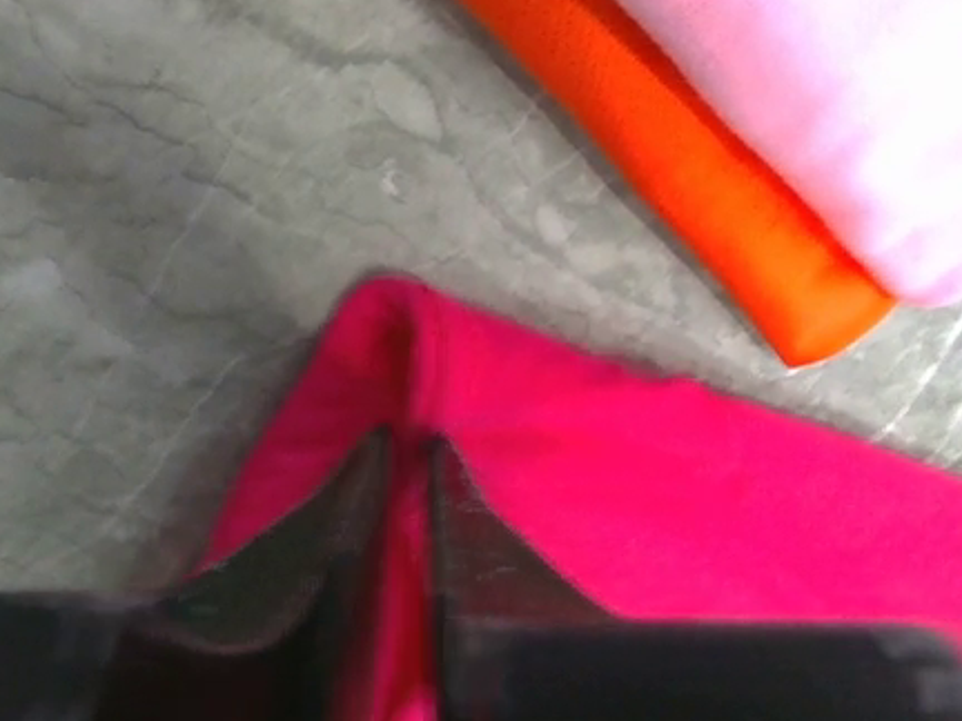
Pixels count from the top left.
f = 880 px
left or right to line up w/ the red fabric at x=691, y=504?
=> right
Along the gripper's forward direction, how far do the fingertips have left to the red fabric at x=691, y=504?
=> roughly 30 millimeters
